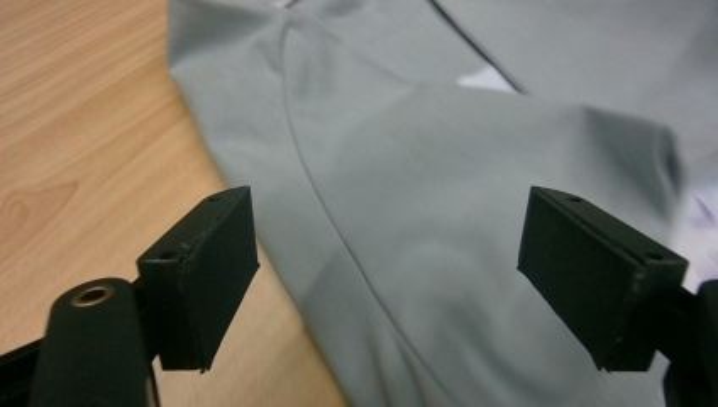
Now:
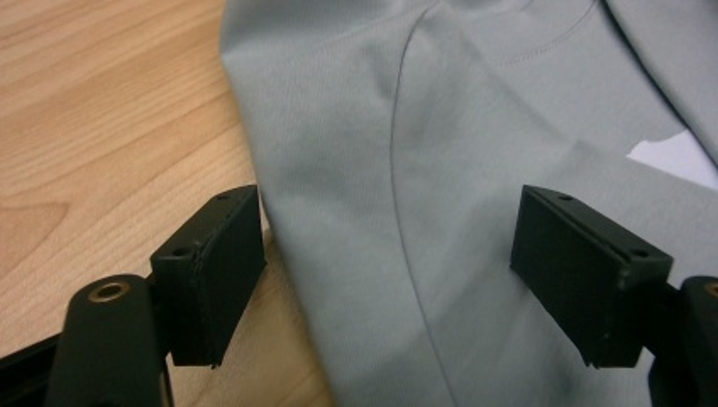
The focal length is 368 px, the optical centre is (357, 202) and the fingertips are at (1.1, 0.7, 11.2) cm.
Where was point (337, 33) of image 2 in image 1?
[241, 41]
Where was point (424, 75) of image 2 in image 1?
[298, 55]
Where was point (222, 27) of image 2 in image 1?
[167, 51]
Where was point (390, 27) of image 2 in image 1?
[271, 30]
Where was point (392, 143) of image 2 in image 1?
[285, 99]
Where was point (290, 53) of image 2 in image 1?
[212, 58]
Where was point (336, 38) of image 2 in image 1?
[239, 42]
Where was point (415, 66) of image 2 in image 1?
[292, 50]
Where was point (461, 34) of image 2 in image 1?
[322, 28]
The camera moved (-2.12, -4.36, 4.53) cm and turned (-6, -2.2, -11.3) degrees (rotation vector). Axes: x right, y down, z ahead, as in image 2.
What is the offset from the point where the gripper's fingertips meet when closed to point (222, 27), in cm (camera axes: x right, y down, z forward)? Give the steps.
In image 1: (167, 51)
Lens distortion: small
With the camera's turn undone = (167, 51) rotated by (6, 2.2, 11.3) degrees = (213, -28)
Shift in y = -28 - 27 = -55 px
Pixels from centre = -28 - 202 = -230 px
Depth = (focal length × move down - pixels from centre × move ahead) / shift = (368 × (-4.36) - (-230) × 4.53) / (-55) = (-1604.48 - (-1041.9)) / (-55) = -562.58 / (-55) = 10.2 cm
Right of the camera = (x - centre x) × depth / focal length = (222 - 357) × 10.2 / 368 = -3.7 cm
Down from the camera = (y - centre y) × depth / focal length = (27 - 202) × 10.2 / 368 = -4.9 cm
Offset = (right, down, depth) - fingertips = (-3.7, -4.9, 10.2) - (1.1, 0.7, 11.2) = (-4.8, -5.6, -1.0) cm
Between the fingers? no
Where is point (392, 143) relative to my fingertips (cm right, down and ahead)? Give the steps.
In image 1: (285, 99)
Lens distortion: small
With the camera's turn undone = (285, 99) rotated by (6, 2.2, 11.3) degrees = (323, 46)
Shift in y = 46 - 143 = -97 px
Pixels from centre = 46 - 202 = -156 px
Depth = (focal length × move down - pixels from centre × move ahead) / shift = (368 × (-4.36) - (-156) × 4.53) / (-97) = (-1604.48 - (-706.68)) / (-97) = -897.8 / (-97) = 9.3 cm
Right of the camera = (x - centre x) × depth / focal length = (392 - 357) × 9.3 / 368 = 0.9 cm
Down from the camera = (y - centre y) × depth / focal length = (143 - 202) × 9.3 / 368 = -1.5 cm
Offset = (right, down, depth) - fingertips = (0.9, -1.5, 9.3) - (1.1, 0.7, 11.2) = (-0.2, -2.2, -1.9) cm
Between the fingers? no
